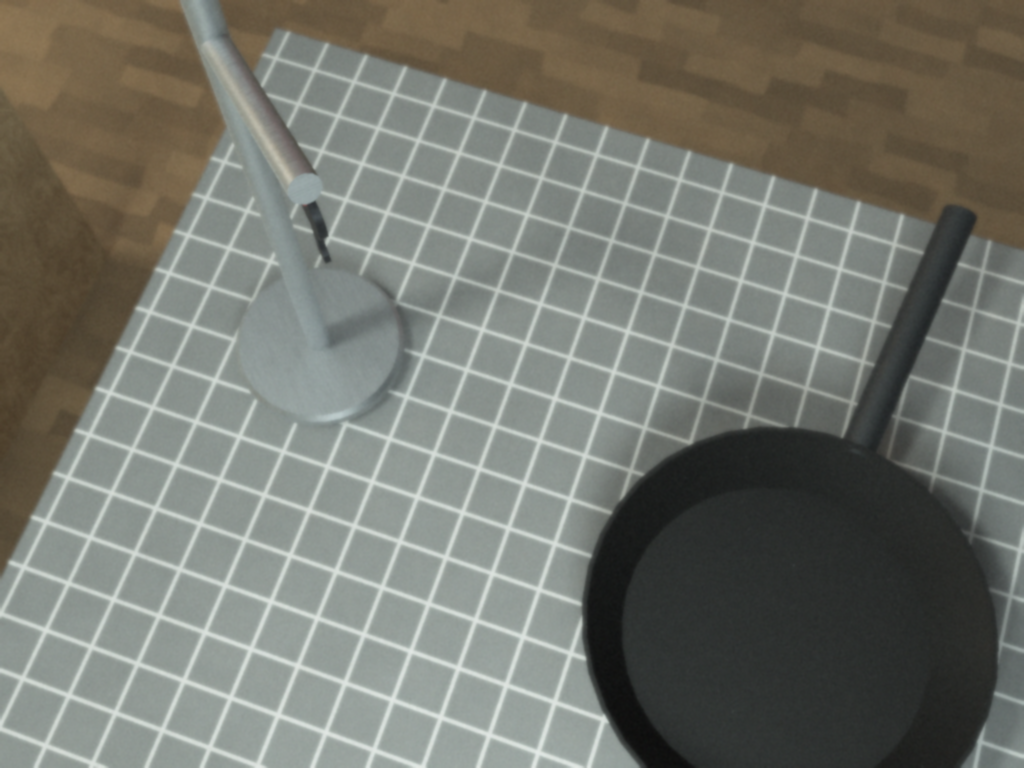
> What distance is the pan near [797, 591] from the camera at? No need to be exact.
It's about 31 in away.
> The spot at pixel [830, 689] or the key near [318, 228]: which one is nearer the camera?
The key near [318, 228], I think.
> Tell me: the spot at pixel [660, 198] or the spot at pixel [926, 522], which is nearer the camera?
Pretty sure it's the spot at pixel [926, 522].
> How far apart, point to point, are the pan near [797, 591] and the spot at pixel [855, 756]? No need to be exact.
Straight line: 4 in.
> Measure how much further back the spot at pixel [864, 189] is relative to the spot at pixel [855, 756]. No need to be exact.
Close to 33 in.
